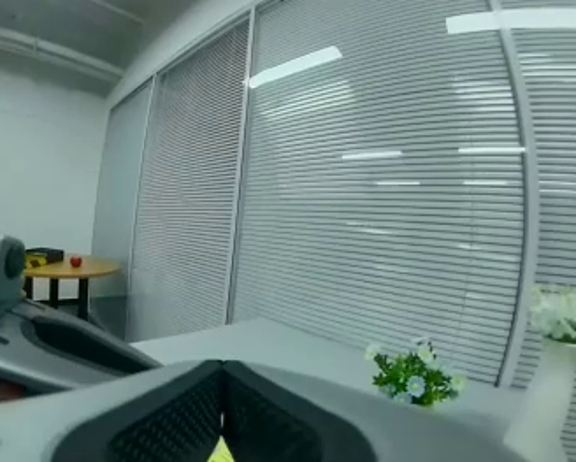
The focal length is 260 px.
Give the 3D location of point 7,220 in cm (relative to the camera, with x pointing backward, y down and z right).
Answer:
(-180.1, -9.8, -286.5)

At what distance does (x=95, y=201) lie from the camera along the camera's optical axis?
2.529 m

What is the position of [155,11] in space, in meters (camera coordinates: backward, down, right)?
(-2.134, -2.429, -1.317)

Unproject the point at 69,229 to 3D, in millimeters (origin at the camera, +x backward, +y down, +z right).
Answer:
(-2322, -9, -2413)

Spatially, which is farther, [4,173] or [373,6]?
[4,173]

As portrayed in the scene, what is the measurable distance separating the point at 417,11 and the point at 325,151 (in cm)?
69.6

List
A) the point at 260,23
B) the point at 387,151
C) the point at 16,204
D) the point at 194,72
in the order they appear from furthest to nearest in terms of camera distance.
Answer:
the point at 16,204, the point at 194,72, the point at 260,23, the point at 387,151

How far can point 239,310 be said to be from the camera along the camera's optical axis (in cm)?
123.6

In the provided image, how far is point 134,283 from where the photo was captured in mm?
1832

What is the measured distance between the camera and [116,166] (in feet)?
7.347

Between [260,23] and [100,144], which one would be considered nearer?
[260,23]

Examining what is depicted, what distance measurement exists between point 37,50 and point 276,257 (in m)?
3.164

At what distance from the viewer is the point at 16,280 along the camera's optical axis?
0.092m

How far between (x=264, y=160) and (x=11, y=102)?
10.147 feet

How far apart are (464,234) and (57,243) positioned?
11.069 ft

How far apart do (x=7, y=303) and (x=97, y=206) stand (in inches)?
122.25

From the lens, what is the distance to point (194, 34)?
1.655m

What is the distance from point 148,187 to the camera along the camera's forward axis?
5.950ft

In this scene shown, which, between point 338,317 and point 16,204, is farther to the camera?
point 16,204

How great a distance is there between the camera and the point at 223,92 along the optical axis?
1430 millimetres

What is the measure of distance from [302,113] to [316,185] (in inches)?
13.49

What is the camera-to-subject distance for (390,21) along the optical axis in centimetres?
92.1

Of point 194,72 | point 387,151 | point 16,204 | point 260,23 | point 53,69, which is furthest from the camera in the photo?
point 53,69
